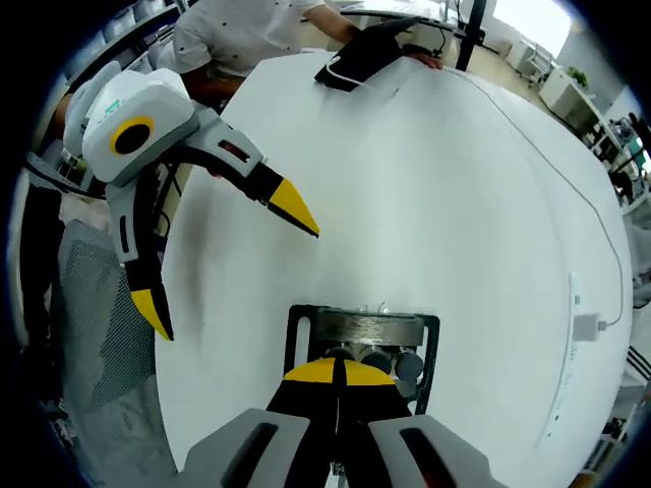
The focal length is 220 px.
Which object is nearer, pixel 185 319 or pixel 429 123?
pixel 185 319

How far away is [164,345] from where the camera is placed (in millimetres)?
186

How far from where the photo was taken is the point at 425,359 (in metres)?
0.173

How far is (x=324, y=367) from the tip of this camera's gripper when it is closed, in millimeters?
31

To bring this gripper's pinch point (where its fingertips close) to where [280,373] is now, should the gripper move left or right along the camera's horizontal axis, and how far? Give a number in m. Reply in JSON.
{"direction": "left", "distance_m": 0.057}

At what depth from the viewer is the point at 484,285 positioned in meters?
0.188

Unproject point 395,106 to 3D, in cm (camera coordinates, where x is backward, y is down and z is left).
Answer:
(-25.1, -22.3, -8.6)

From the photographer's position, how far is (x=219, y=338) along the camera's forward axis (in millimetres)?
188

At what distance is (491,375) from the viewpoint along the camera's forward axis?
0.538 ft

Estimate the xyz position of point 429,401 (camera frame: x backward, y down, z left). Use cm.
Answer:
(-16.5, 14.2, -9.2)

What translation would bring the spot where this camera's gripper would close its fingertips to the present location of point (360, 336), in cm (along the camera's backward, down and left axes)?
(-1.9, -0.7, -1.3)

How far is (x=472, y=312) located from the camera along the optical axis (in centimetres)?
18.3

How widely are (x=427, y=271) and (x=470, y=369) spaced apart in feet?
0.380

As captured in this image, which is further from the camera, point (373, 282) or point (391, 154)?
point (391, 154)

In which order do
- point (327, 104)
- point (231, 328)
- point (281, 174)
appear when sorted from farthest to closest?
point (327, 104) → point (281, 174) → point (231, 328)

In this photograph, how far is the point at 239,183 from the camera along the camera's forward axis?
135 millimetres

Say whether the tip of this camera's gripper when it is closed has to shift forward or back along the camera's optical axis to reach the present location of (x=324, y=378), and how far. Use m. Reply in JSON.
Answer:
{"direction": "back", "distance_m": 0.041}

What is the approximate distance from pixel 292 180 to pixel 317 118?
11.0 cm

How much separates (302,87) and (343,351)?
0.376 metres

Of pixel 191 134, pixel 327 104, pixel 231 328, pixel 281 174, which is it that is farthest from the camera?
pixel 327 104

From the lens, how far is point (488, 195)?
211 millimetres

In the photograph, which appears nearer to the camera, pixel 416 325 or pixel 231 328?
pixel 416 325

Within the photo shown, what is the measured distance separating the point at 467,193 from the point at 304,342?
240 millimetres

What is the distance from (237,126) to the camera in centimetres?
25.7

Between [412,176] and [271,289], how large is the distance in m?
0.192

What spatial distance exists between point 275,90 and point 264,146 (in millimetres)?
147

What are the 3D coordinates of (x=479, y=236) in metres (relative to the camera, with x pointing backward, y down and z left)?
(-0.200, -0.024, -0.158)
